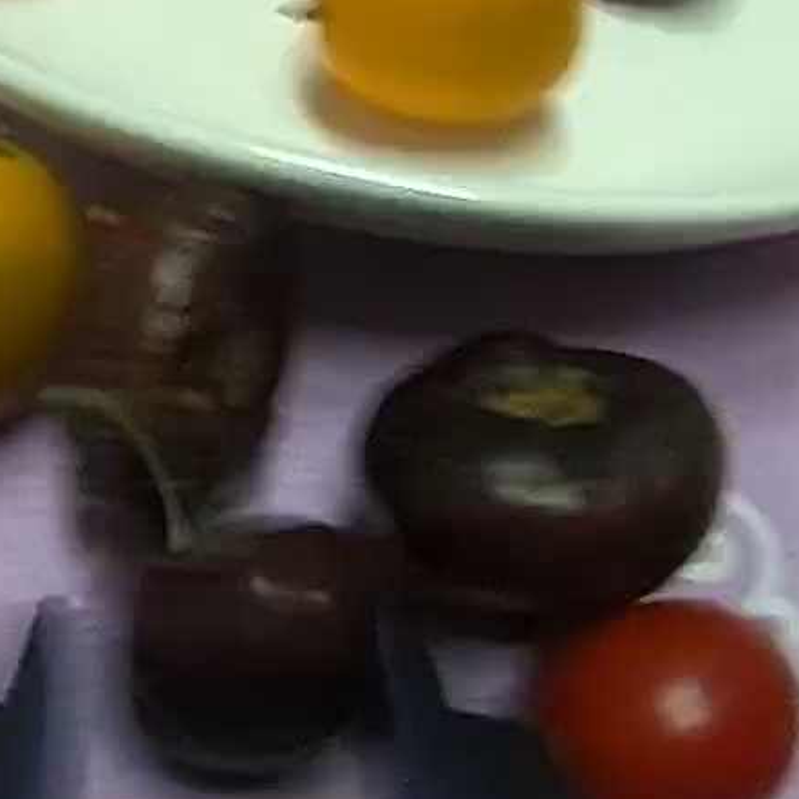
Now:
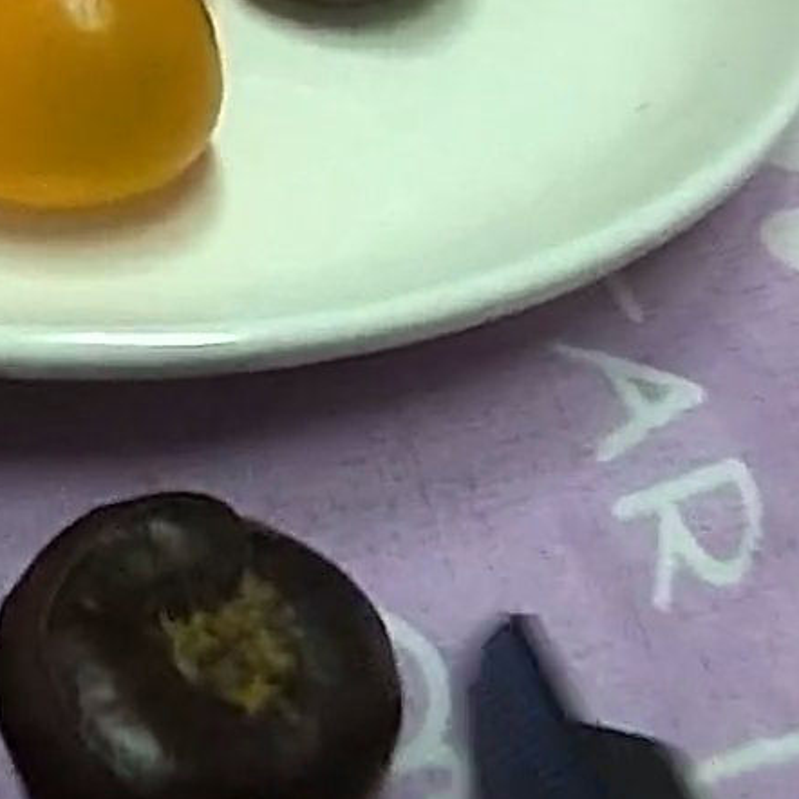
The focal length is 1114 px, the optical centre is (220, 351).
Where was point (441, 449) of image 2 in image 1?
[757, 353]
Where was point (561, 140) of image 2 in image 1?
out of view
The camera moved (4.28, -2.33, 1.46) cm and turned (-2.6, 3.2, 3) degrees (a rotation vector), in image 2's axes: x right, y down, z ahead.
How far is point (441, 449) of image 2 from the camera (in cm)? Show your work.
Same point in image 1: (757, 353)
Lens distortion: too large to triangulate
Estimated depth ≈ 14.3 cm
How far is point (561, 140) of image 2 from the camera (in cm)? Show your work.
Same point in image 1: out of view, so can't triangulate
Estimated depth ≈ 16.2 cm
